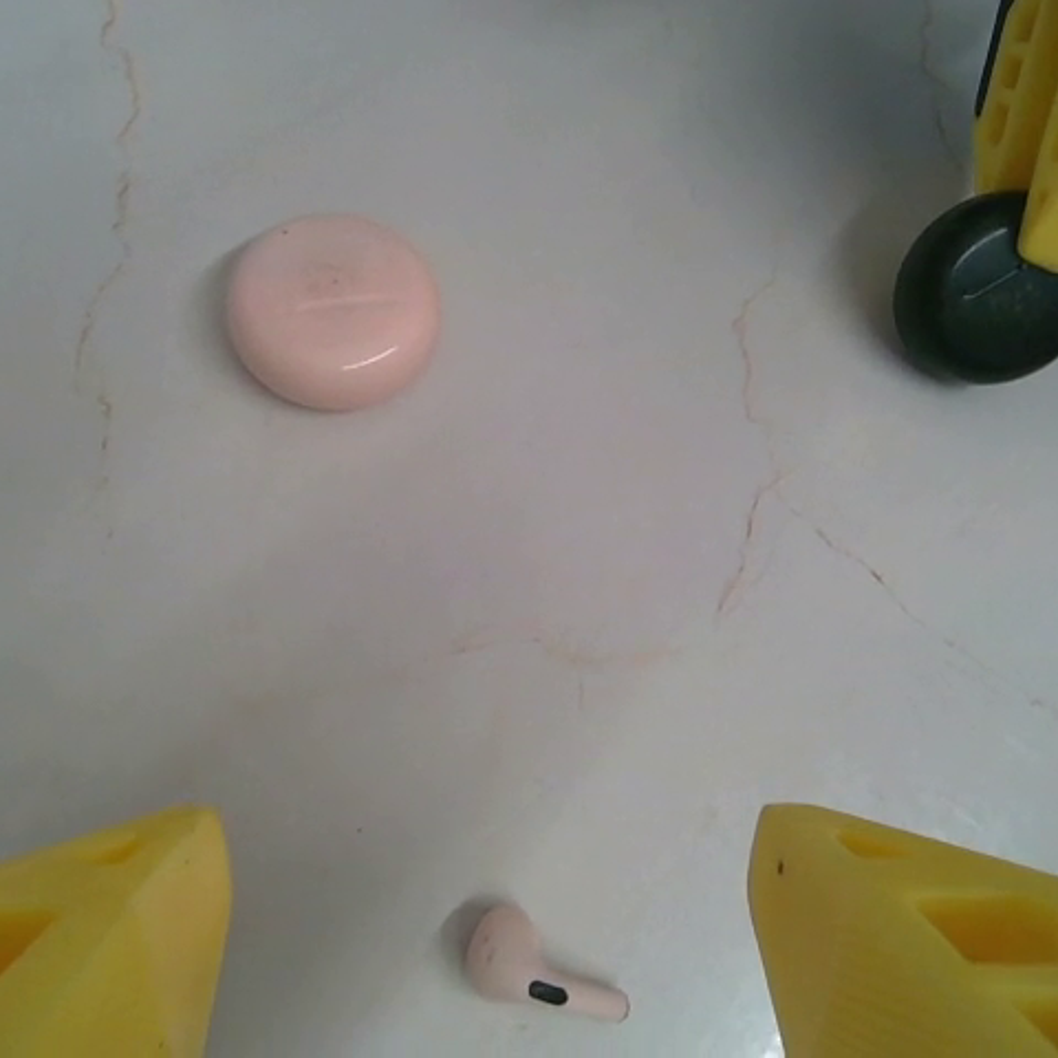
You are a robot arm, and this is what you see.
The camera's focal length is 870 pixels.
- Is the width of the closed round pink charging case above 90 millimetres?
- no
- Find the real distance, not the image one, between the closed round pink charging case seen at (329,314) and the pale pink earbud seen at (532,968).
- It's about 140 millimetres.
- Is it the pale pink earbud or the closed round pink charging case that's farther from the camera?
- I'd go with the closed round pink charging case.
